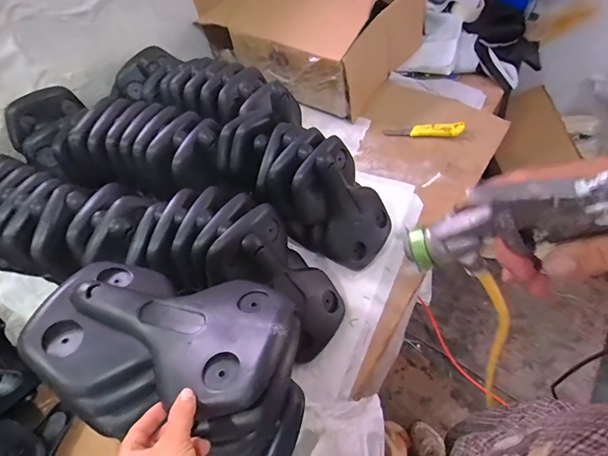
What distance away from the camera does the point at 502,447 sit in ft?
1.167

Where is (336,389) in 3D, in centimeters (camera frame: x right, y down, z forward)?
(5.7, 28.1, 64.9)

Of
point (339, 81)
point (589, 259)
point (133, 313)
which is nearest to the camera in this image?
point (589, 259)

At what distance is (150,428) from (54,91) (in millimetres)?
820

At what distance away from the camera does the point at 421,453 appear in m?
1.108

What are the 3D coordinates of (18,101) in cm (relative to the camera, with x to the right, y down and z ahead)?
(-60.7, -27.1, 80.8)

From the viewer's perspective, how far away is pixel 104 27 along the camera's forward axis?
35.61 inches

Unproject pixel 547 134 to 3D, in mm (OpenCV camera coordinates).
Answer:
(826, -318, 1239)

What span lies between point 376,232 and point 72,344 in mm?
534

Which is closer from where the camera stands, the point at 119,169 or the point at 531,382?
the point at 119,169

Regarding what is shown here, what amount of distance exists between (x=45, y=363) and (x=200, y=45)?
101.3cm

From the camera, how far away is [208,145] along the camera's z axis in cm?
69.3

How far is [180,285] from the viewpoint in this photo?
60.5 centimetres

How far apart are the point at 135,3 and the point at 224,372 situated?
3.173ft

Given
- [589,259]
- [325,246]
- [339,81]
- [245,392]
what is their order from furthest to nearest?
[339,81], [325,246], [245,392], [589,259]

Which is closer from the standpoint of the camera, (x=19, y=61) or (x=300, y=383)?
(x=300, y=383)

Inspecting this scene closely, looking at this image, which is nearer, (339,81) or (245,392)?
(245,392)

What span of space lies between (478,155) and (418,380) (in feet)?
2.731

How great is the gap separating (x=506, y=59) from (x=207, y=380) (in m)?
1.240

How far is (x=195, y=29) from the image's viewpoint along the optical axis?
3.616ft

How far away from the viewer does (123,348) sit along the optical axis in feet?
1.368

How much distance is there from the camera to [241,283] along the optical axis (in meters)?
0.484

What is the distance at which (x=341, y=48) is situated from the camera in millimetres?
1044
